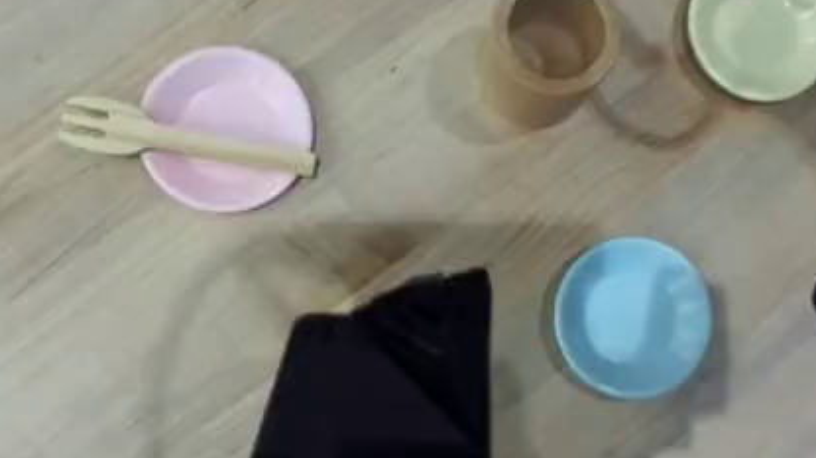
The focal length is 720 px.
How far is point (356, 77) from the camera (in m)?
0.36
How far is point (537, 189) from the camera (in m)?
0.36
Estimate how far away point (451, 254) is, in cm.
35.4
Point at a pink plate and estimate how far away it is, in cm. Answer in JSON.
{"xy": [227, 124], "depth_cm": 34.2}
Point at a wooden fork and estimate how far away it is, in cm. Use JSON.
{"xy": [187, 140], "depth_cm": 32.7}
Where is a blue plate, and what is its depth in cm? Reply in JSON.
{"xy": [636, 313], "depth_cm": 35.8}
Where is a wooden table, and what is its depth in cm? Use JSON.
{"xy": [30, 374], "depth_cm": 32.6}
